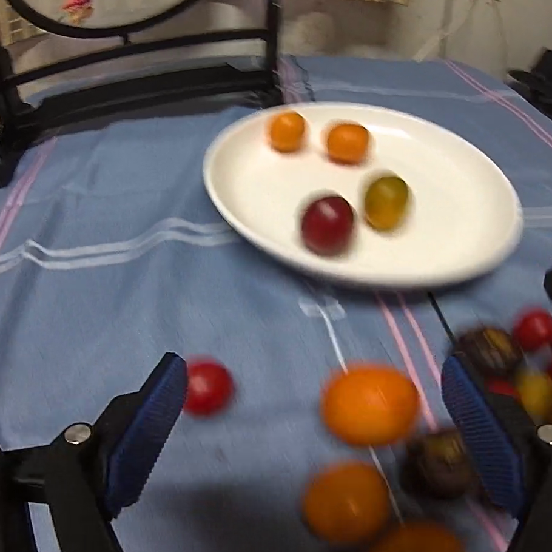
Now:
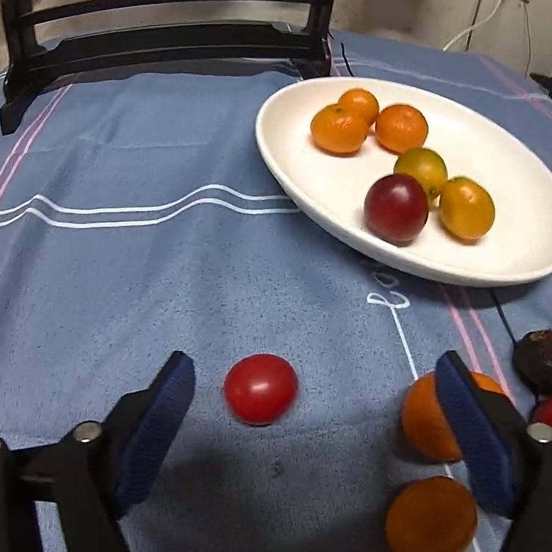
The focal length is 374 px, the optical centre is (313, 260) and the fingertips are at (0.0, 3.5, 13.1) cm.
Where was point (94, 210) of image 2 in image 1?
[77, 250]
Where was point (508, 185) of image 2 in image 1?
[451, 186]
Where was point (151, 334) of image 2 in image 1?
[121, 351]
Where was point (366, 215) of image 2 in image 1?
[300, 235]
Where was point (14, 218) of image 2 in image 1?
[13, 263]
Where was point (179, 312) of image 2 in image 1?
[143, 331]
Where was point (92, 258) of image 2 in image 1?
[76, 291]
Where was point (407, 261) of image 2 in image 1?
[339, 274]
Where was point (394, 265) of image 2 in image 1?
[327, 278]
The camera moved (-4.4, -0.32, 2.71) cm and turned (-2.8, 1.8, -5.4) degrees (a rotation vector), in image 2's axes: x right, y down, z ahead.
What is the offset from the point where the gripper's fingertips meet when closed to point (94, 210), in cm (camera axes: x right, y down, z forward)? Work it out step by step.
In image 1: (77, 250)
Lens distortion: too large to triangulate
Depth ≈ 20.8 cm
Right of the camera ≈ -14.0 cm
Down from the camera ≈ -3.2 cm
Offset = (right, down, depth) − fingertips = (-14.0, -3.2, 20.8) − (0.0, 3.5, 13.1) = (-14.0, -6.7, 7.7) cm
Between the fingers? no
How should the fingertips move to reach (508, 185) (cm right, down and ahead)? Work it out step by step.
In image 1: (451, 186)
Lens distortion: too large to triangulate
Depth ≈ 29.6 cm
Right of the camera ≈ 17.3 cm
Down from the camera ≈ -6.7 cm
Offset = (right, down, depth) − fingertips = (17.3, -6.7, 29.6) − (0.0, 3.5, 13.1) = (17.3, -10.2, 16.5) cm
Between the fingers? no
